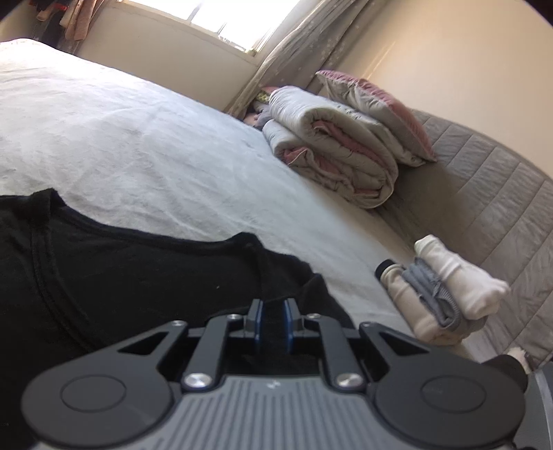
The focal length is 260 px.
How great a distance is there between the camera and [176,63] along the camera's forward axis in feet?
5.404

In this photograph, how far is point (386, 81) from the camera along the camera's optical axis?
1455mm

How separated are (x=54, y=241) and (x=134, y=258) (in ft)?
0.203

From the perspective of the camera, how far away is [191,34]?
153.7cm

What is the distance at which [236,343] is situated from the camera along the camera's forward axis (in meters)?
0.093

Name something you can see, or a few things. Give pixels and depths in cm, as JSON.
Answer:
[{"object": "black shirt", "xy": [121, 277], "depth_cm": 14.5}]

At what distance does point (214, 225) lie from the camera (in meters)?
0.273

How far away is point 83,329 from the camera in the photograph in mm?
101

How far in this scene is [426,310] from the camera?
344 mm

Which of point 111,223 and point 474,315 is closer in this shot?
point 111,223

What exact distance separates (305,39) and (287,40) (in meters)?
0.189

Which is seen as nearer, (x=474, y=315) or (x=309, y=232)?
(x=474, y=315)

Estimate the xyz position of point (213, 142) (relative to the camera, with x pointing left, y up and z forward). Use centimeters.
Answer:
(14.1, 24.0, 56.9)

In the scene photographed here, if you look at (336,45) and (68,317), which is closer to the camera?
(68,317)

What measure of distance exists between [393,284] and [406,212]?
705 mm

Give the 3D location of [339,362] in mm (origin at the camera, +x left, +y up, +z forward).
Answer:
(-19, -34, 67)

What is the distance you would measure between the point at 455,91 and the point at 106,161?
162.8 cm

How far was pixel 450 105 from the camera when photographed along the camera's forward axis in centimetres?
101.0
